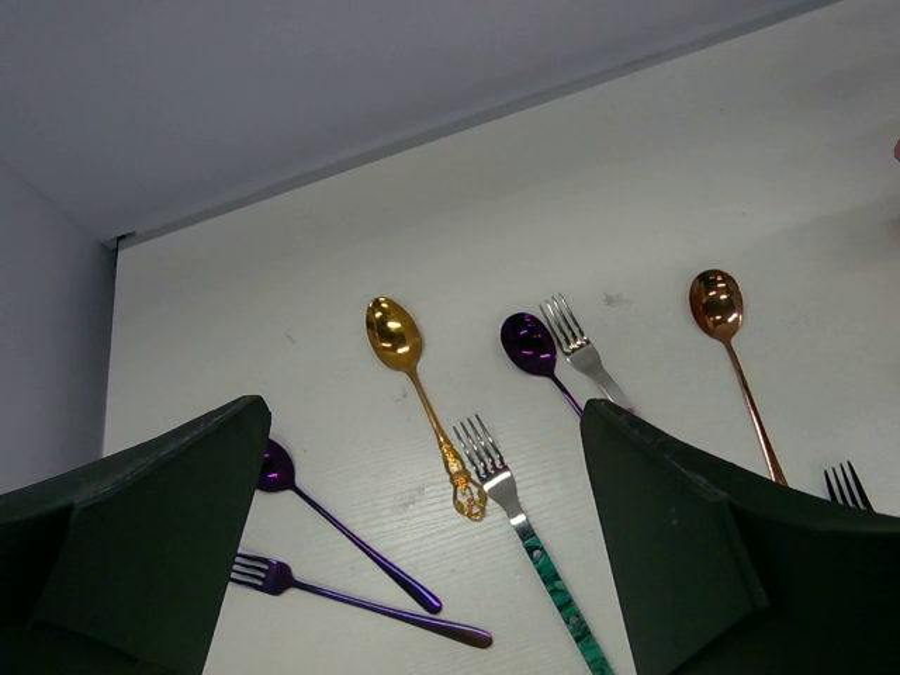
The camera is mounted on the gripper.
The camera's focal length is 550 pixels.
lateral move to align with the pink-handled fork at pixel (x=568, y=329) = 10.7cm to the right
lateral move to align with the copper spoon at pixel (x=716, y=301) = 21.2cm to the right
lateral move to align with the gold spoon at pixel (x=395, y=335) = 3.6cm to the left
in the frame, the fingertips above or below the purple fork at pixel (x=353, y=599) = above
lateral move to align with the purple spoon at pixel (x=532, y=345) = 7.4cm to the right
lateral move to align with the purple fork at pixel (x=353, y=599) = 6.0cm to the left
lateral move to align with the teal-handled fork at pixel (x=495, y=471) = 4.3cm to the right
